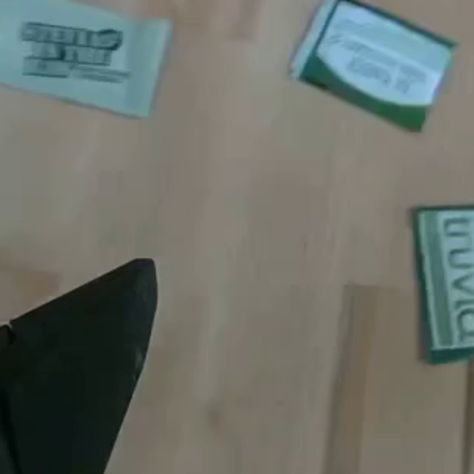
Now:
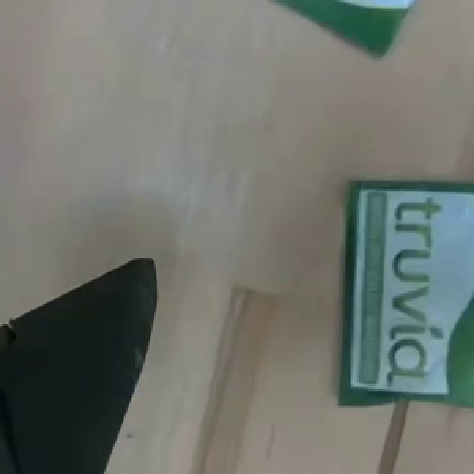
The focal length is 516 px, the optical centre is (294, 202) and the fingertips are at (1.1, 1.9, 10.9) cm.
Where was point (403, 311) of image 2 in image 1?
[461, 289]
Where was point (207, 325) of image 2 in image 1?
[331, 311]
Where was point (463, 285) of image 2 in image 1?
out of view
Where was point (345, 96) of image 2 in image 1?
[401, 157]
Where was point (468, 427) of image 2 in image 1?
out of view
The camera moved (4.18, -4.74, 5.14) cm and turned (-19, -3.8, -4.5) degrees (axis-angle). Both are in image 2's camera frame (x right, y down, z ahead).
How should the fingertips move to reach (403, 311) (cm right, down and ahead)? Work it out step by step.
Match in image 1: (461, 289)
Lens distortion: small
Without the rotation = (461, 289) rotated by (19, 3.8, 4.5) degrees = (498, 131)
Parallax in y = 131 - 311 = -180 px
Pixels from centre = 131 - 202 = -71 px
Depth = (focal length × move down - pixels from centre × move ahead) / parallax = (516 × (-4.74) - (-71) × 5.14) / (-180) = (-2445.84 - (-364.94)) / (-180) = -2080.9 / (-180) = 11.6 cm
Right of the camera = (x - centre x) × depth / focal length = (403 - 294) × 11.6 / 516 = 2.5 cm
Down from the camera = (y - centre y) × depth / focal length = (311 - 202) × 11.6 / 516 = 2.5 cm
From the fingertips = (right, down, depth) - fingertips = (2.5, 2.5, 11.6) - (1.1, 1.9, 10.9) = (1.4, 0.6, 0.7) cm
Between the fingers? yes
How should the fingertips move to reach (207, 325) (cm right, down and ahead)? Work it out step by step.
Match in image 1: (331, 311)
Lens distortion: small
Without the rotation = (331, 311) rotated by (19, 3.8, 4.5) degrees = (363, 142)
Parallax in y = 142 - 325 = -183 px
Pixels from centre = 142 - 202 = -60 px
Depth = (focal length × move down - pixels from centre × move ahead) / parallax = (516 × (-4.74) - (-60) × 5.14) / (-183) = (-2445.84 - (-308.4)) / (-183) = -2137.44 / (-183) = 11.7 cm
Right of the camera = (x - centre x) × depth / focal length = (207 - 294) × 11.7 / 516 = -2.0 cm
Down from the camera = (y - centre y) × depth / focal length = (325 - 202) × 11.7 / 516 = 2.8 cm
From the fingertips = (right, down, depth) - fingertips = (-2.0, 2.8, 11.7) - (1.1, 1.9, 10.9) = (-3.1, 0.9, 0.8) cm
Between the fingers? maybe
